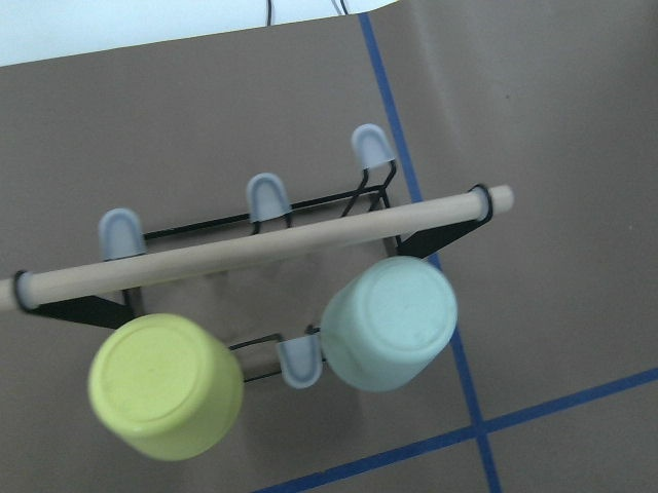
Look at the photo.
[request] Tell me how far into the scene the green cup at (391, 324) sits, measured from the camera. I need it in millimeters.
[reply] 251 millimeters
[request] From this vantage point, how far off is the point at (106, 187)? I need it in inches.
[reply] 15.9 inches
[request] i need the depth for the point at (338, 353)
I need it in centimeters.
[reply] 28.1 centimeters
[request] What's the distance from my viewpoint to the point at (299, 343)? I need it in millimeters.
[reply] 244 millimeters
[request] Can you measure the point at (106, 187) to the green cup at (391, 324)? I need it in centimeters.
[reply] 28.5 centimeters
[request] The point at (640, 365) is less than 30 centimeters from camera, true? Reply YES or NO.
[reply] NO
